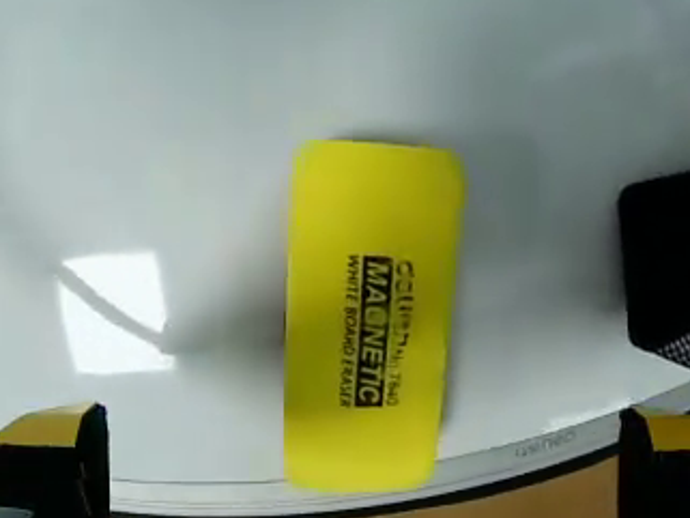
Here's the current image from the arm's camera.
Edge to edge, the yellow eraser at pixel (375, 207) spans 4.7 centimeters.
